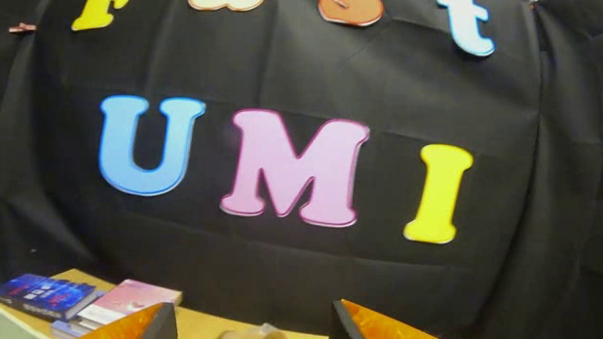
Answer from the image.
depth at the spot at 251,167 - 0.816 meters
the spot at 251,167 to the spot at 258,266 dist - 0.306 meters
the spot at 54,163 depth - 0.835 meters
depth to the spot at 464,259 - 0.833 meters
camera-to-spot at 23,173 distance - 0.817 meters
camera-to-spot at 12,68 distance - 0.786 meters
